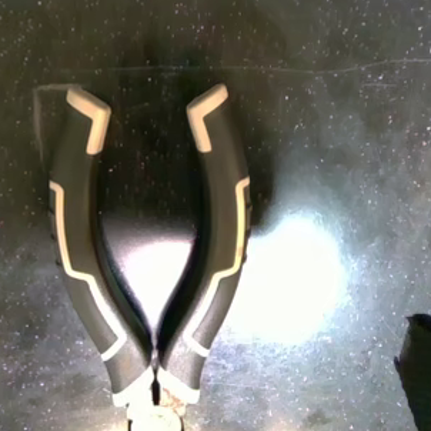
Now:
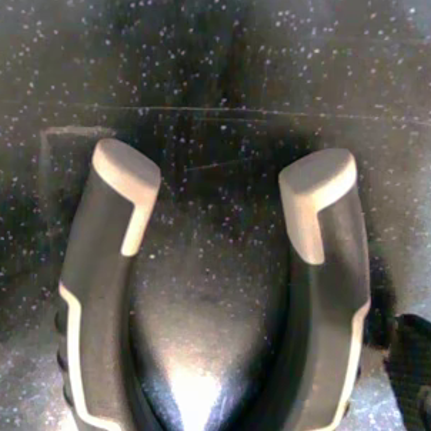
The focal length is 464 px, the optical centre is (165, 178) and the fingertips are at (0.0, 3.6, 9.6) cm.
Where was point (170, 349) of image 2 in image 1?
[129, 238]
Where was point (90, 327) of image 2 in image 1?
[71, 207]
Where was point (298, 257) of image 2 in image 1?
[197, 150]
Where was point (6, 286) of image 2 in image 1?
[14, 198]
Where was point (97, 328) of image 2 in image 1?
[76, 208]
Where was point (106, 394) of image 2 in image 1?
[83, 254]
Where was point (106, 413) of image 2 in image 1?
[84, 268]
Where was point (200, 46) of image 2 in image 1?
[130, 28]
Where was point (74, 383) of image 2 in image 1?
[62, 248]
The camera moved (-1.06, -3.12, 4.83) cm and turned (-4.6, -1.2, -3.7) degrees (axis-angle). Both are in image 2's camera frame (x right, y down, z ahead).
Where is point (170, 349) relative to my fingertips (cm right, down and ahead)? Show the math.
Match in image 1: (129, 238)
Lens distortion: small
Corrected for the turn = (129, 238) rotated by (4.6, 1.2, 3.7) degrees = (136, 198)
Disparity in y = 198 - 349 = -151 px
Pixels from centre = 198 - 178 = 20 px
Depth = (focal length * move down - pixels from centre * move ahead) / disparity = (464 * (-3.12) - 20 * 4.83) / (-151) = (-1447.68 - 96.6) / (-151) = -1544.28 / (-151) = 10.2 cm
Right of the camera = (x - centre x) * depth / focal length = (170 - 165) * 10.2 / 464 = 0.1 cm
Down from the camera = (y - centre y) * depth / focal length = (349 - 178) * 10.2 / 464 = 3.8 cm
From the fingertips = (right, down, depth) - fingertips = (0.1, 3.8, 10.2) - (0.0, 3.6, 9.6) = (0.1, 0.2, 0.6) cm
Between the fingers? yes
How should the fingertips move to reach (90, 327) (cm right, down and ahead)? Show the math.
Match in image 1: (71, 207)
Lens distortion: small
Corrected for the turn = (71, 207) rotated by (4.6, 1.2, 3.7) degrees = (81, 164)
Disparity in y = 164 - 327 = -163 px
Pixels from centre = 164 - 178 = -14 px
Depth = (focal length * move down - pixels from centre * move ahead) / disparity = (464 * (-3.12) - (-14) * 4.83) / (-163) = (-1447.68 - (-67.62)) / (-163) = -1380.06 / (-163) = 8.5 cm
Right of the camera = (x - centre x) * depth / focal length = (90 - 165) * 8.5 / 464 = -1.4 cm
Down from the camera = (y - centre y) * depth / focal length = (327 - 178) * 8.5 / 464 = 2.7 cm
From the fingertips = (right, down, depth) - fingertips = (-1.4, 2.7, 8.5) - (0.0, 3.6, 9.6) = (-1.4, -0.9, -1.1) cm
Between the fingers? maybe
